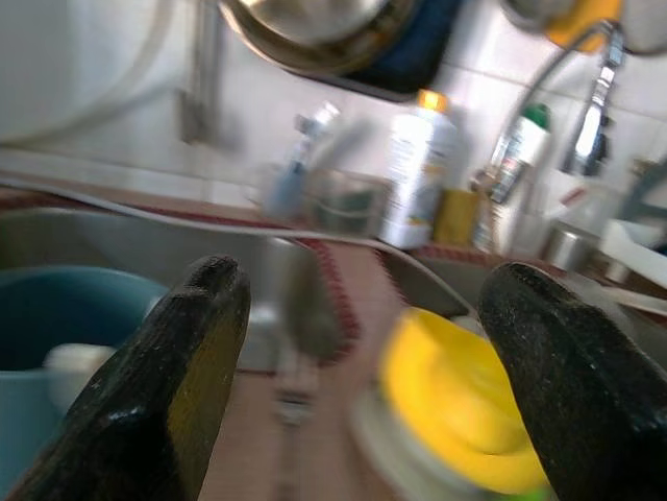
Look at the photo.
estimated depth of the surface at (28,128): 0.583 meters.
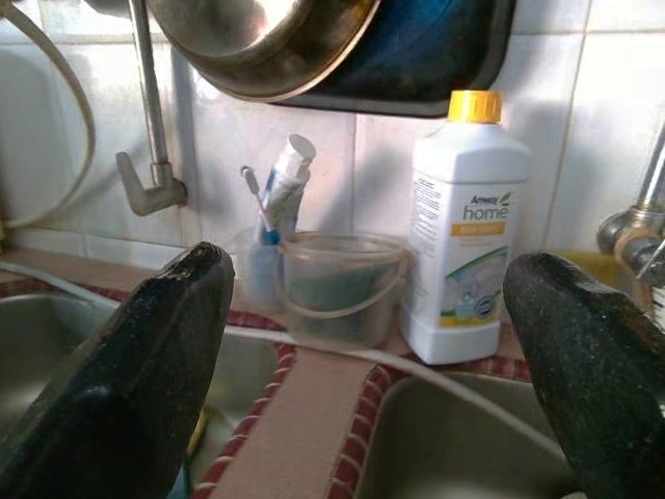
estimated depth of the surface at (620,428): 0.061 meters.
